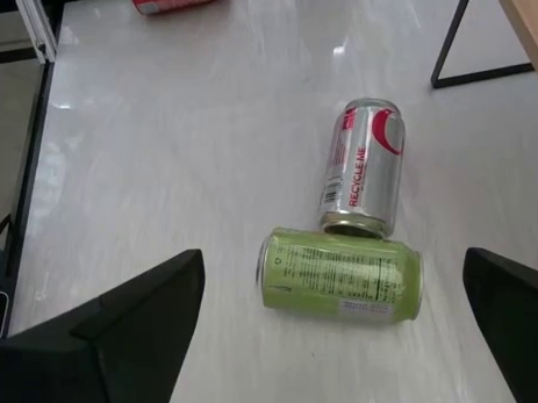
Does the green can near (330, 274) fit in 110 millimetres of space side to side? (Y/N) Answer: Y.
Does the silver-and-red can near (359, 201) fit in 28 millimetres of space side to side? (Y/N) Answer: N.
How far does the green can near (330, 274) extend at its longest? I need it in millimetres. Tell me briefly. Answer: It's 121 millimetres long.
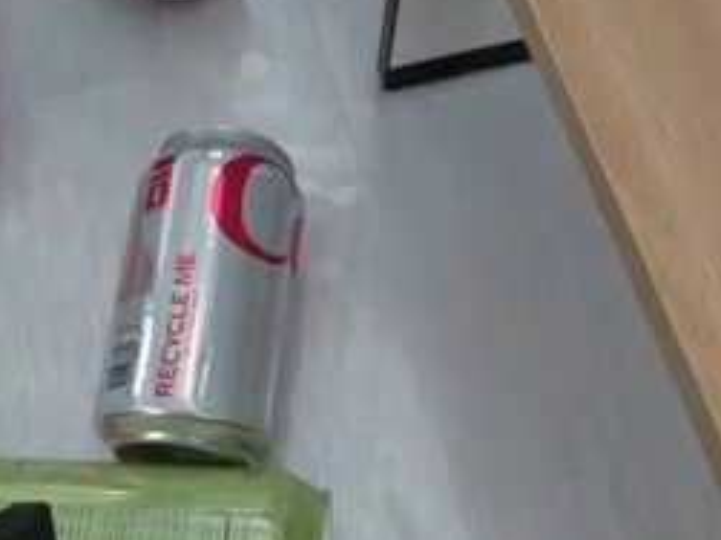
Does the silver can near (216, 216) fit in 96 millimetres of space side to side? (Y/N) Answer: Y.
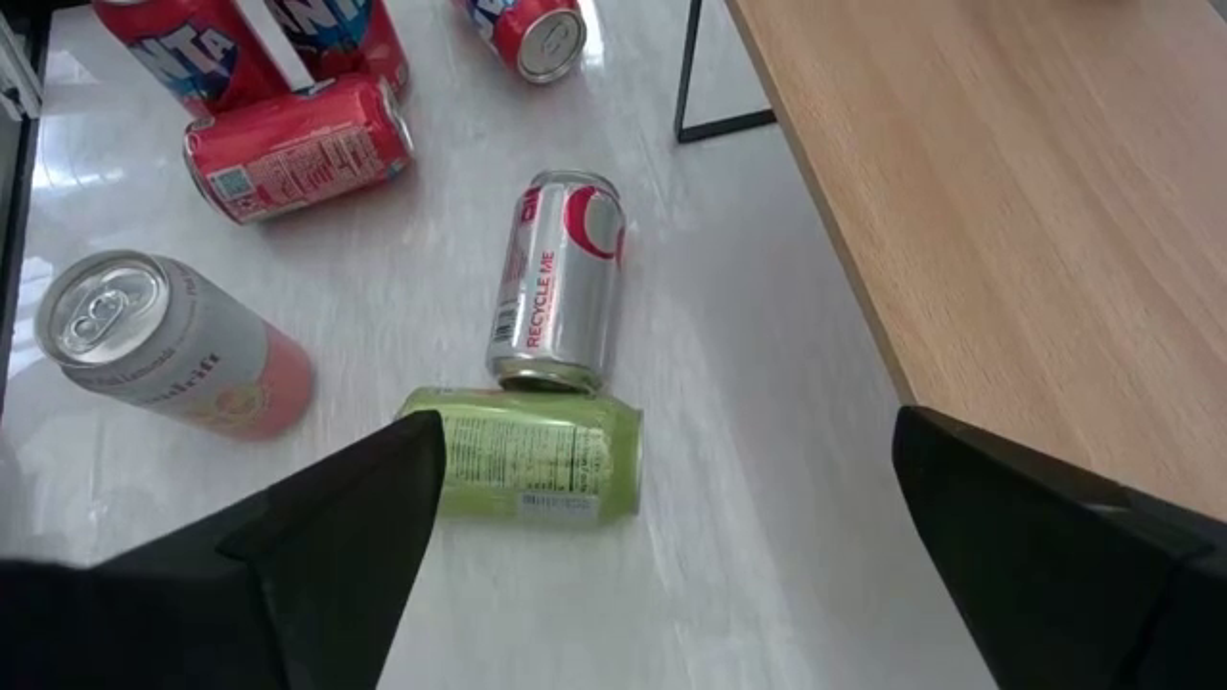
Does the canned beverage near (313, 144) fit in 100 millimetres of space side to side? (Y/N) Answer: Y.
